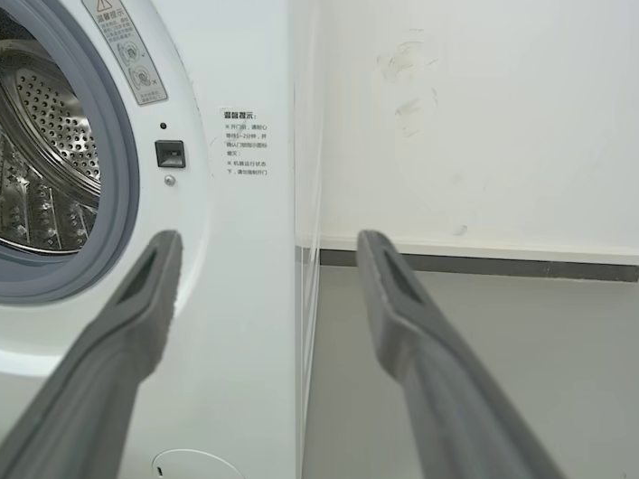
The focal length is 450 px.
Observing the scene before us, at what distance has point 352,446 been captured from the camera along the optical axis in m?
0.672

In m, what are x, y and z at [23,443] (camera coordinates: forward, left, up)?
(0.057, 0.041, -0.028)

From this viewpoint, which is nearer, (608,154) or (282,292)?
(282,292)

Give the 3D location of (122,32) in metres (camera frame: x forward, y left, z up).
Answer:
(0.291, 0.138, 0.146)

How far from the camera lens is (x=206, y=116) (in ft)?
0.978

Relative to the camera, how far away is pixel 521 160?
90.4 cm

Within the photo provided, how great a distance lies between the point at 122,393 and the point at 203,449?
0.478 m

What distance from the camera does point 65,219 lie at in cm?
70.9

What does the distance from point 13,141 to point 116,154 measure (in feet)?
1.686

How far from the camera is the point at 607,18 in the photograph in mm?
767

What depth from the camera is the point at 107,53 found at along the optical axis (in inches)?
11.76

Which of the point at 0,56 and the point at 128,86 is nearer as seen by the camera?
the point at 128,86

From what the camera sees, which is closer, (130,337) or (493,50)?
(130,337)

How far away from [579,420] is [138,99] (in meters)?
0.765

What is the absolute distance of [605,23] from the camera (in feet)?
2.530

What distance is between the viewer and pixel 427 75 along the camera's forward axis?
2.751 ft

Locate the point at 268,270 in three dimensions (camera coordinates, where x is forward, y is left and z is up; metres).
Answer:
(0.362, 0.042, -0.025)

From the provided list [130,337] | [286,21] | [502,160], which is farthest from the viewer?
[502,160]

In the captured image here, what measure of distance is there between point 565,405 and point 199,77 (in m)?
0.750

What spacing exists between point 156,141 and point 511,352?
74.7 centimetres

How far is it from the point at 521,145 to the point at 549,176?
8.7cm

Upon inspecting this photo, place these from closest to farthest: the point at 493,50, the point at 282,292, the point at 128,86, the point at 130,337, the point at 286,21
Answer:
the point at 130,337 < the point at 286,21 < the point at 128,86 < the point at 282,292 < the point at 493,50

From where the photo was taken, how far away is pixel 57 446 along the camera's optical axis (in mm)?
57
